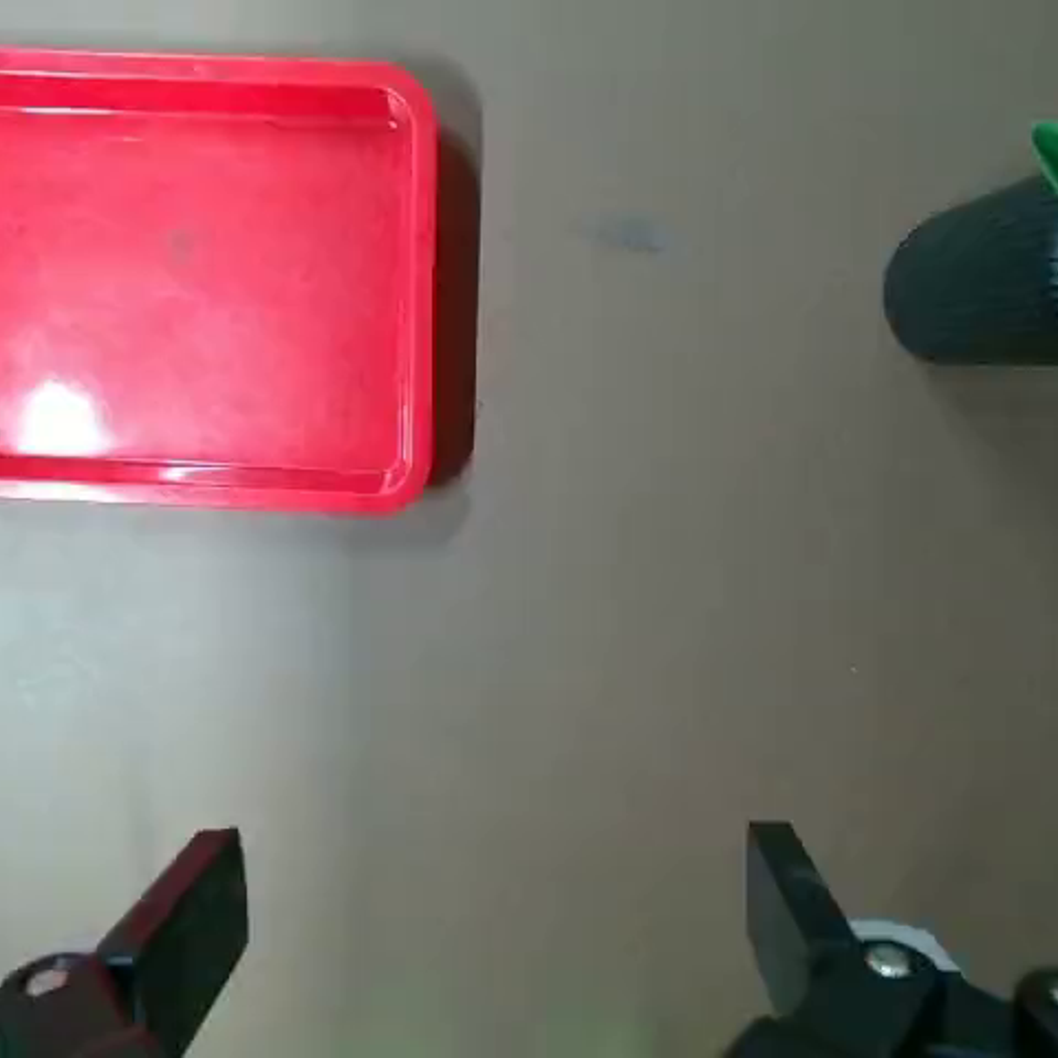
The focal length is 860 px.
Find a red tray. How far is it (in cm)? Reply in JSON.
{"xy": [162, 258], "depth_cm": 53.8}
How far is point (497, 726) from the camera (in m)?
0.595
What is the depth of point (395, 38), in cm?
50.9
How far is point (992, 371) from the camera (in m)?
0.538
